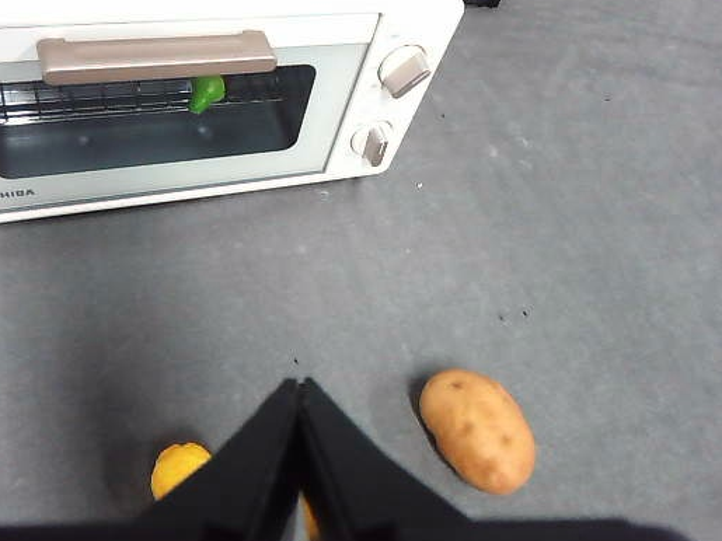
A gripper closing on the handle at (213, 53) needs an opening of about 0.024m.
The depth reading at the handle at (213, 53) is 0.378m.
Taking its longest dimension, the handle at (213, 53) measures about 0.133m.
